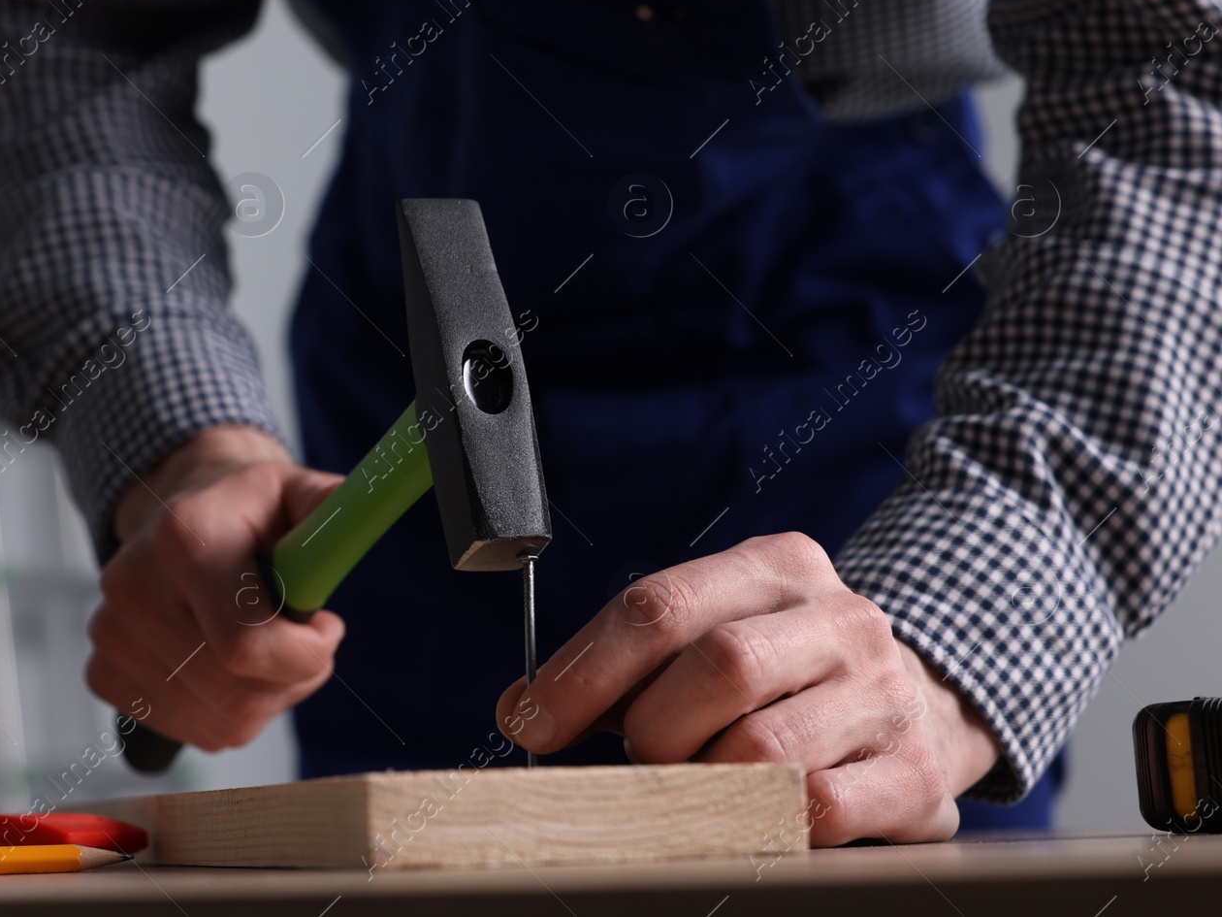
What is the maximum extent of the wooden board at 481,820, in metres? ~0.168 m
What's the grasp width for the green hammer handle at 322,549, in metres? ~0.024 m
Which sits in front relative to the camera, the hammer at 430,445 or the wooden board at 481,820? the wooden board
